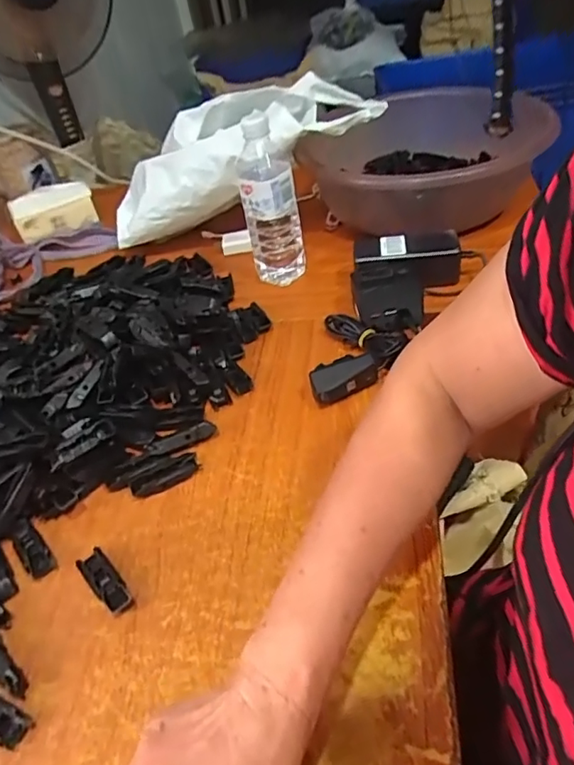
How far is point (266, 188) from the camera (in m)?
0.665
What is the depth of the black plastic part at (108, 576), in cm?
45.3
